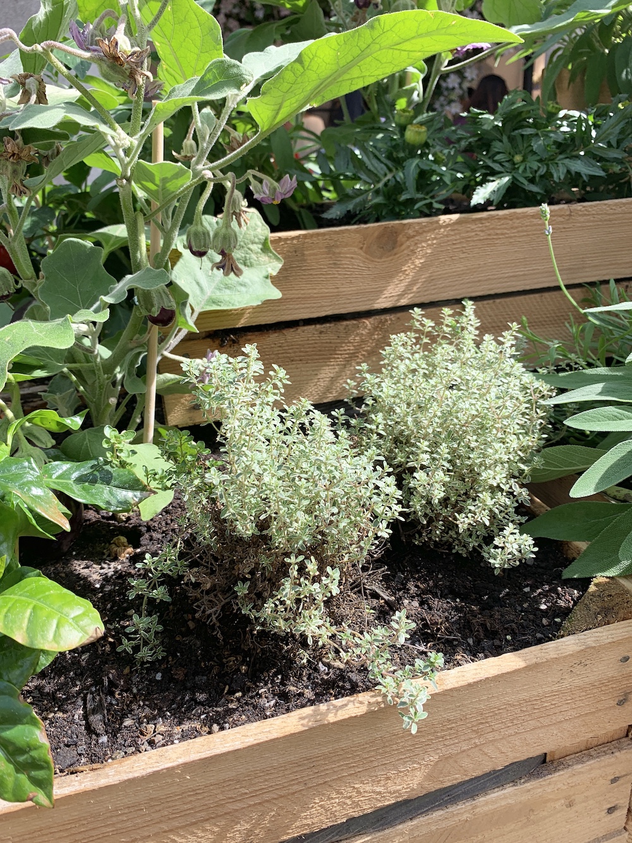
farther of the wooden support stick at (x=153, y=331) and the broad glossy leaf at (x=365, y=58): the wooden support stick
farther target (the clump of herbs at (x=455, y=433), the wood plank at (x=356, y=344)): the wood plank
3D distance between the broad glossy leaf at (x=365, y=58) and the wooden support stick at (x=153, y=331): 29.8cm
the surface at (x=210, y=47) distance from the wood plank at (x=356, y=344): 40.4cm
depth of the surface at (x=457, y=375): 99.5cm
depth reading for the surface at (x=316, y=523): 86.6cm
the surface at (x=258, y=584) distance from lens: 86.8cm
